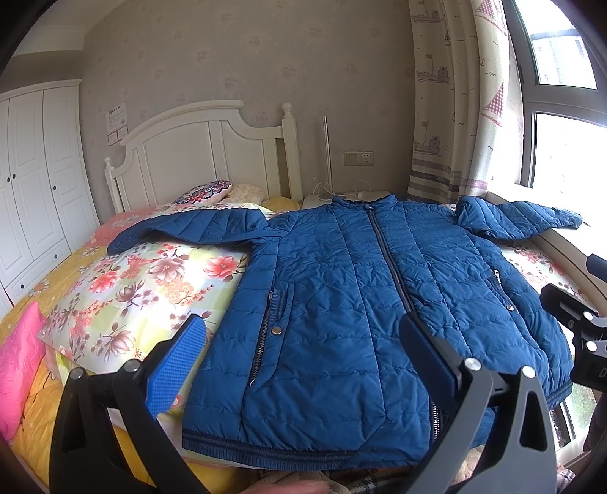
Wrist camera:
Input: The surface at x=386, y=355 or the surface at x=118, y=138, which one's closer? Answer in a sentence.
Output: In the comparison between the surface at x=118, y=138 and the surface at x=386, y=355, the closer to the camera is the surface at x=386, y=355.
Input: How far is the surface at x=200, y=276 from me, looking through this camera? Answer in a sentence.
Output: Seen from the camera, the surface at x=200, y=276 lies at a depth of 42.7 cm.
Input: i need the depth for the surface at x=449, y=200
Answer in a sentence.
Output: The camera sees the surface at x=449, y=200 at a depth of 84.2 cm.
